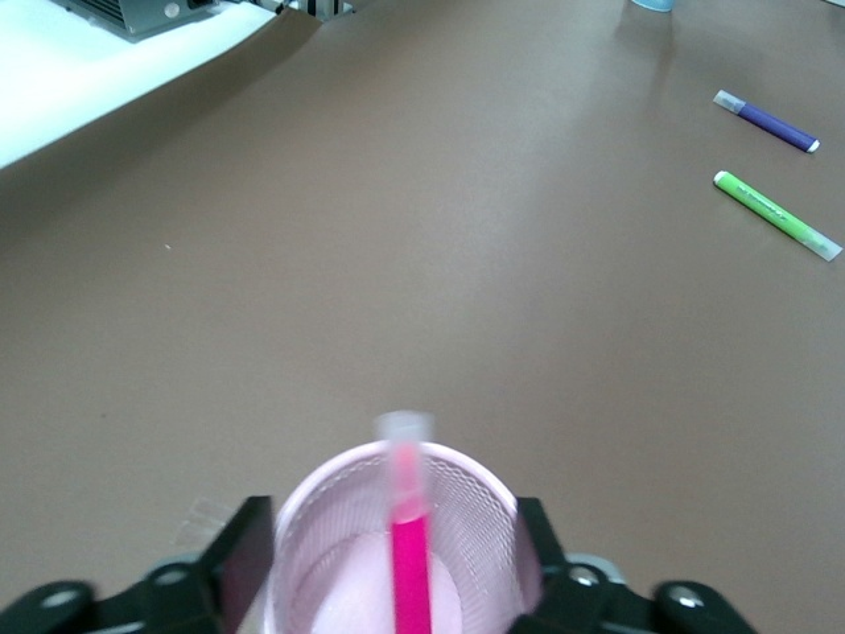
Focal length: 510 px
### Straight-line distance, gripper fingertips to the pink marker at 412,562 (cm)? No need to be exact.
2 centimetres.

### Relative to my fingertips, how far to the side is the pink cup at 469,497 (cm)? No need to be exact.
Right: 3 centimetres.

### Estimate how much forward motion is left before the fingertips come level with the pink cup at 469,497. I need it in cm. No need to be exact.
3 centimetres.

